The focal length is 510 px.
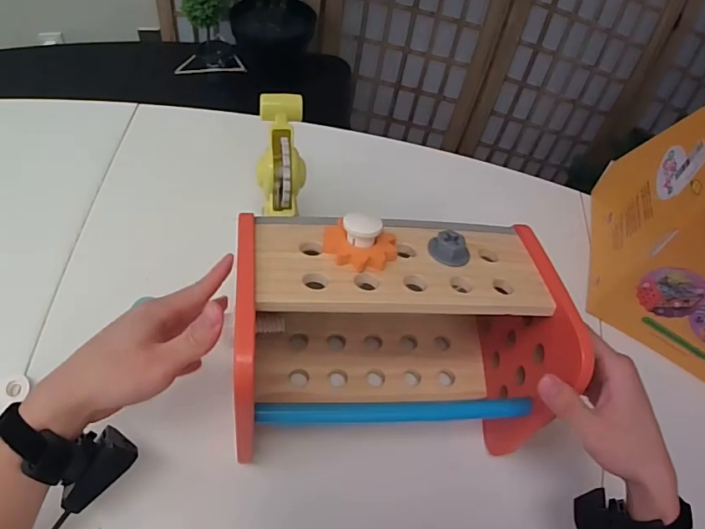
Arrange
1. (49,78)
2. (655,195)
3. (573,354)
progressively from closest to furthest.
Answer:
1. (573,354)
2. (655,195)
3. (49,78)

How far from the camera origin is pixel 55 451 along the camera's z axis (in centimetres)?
27.9

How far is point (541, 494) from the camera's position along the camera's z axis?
1.417 ft

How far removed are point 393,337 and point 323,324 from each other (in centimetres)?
6.8

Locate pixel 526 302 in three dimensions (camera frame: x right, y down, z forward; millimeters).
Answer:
(131, 24, 368)

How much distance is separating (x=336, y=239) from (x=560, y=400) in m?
0.196

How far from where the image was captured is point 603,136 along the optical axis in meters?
1.391

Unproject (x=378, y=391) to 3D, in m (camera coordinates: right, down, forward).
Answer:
(0.026, 0.113, 0.458)

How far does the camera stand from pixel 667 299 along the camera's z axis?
496 mm

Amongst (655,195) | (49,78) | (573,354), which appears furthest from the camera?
(49,78)

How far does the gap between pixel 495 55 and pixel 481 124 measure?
0.229 meters

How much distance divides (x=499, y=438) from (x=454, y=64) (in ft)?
3.286

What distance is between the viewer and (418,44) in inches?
46.03

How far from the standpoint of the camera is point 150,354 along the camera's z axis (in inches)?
12.08

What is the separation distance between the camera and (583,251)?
62.3 cm

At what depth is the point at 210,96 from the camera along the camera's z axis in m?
1.130

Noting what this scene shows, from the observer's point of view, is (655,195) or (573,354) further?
(655,195)

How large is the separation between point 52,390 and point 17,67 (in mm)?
1275

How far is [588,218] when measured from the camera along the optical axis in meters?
0.653

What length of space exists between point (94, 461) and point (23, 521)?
0.071 m

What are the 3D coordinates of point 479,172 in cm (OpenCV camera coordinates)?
(17.9, -12.7, 68.9)

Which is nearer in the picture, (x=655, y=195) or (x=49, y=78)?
(x=655, y=195)
